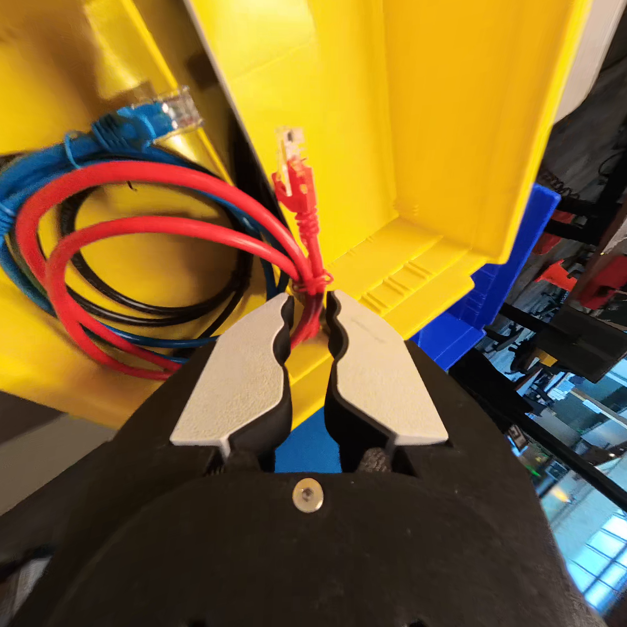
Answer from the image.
real distance point [24, 136] to point [327, 415] - 17 cm
point [117, 342] to point [261, 85] dist - 17 cm
distance from point [334, 80] to point [373, 420] - 20 cm
point [261, 85] distance from viewpoint - 15 cm
point [117, 342] depth estimate - 16 cm
